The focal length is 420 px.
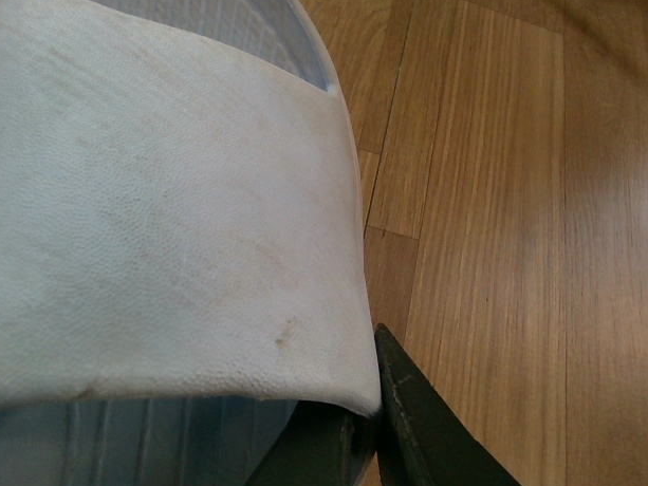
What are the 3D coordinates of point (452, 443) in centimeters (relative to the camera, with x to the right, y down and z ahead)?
(2.0, 3.1, 6.3)

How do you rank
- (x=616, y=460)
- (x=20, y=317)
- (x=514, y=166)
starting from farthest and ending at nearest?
1. (x=514, y=166)
2. (x=616, y=460)
3. (x=20, y=317)

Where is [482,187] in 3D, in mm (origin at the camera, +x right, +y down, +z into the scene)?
(111, -39, 294)

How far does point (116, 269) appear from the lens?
57 mm

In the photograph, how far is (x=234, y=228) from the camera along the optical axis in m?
0.064

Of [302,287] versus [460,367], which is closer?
[302,287]

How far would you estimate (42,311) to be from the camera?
0.177 feet

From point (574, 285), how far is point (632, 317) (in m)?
0.044

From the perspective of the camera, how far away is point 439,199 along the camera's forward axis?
283 mm

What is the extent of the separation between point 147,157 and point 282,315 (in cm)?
3.1

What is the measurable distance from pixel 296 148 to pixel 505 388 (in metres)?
0.222

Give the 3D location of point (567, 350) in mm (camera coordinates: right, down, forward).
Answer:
(150, 66, 257)

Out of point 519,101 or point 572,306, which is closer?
point 572,306

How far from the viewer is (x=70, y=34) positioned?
0.067 m

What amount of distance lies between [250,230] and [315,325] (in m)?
0.018

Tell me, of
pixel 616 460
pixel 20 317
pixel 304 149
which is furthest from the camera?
pixel 616 460

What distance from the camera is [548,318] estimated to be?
26.3 centimetres

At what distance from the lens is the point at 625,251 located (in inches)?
11.65

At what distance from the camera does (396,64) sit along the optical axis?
12.69 inches

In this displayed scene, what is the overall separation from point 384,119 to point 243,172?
9.82 inches

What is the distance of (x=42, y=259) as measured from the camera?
56mm

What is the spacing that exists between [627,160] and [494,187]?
0.129m

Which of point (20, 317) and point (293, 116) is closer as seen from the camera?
point (20, 317)
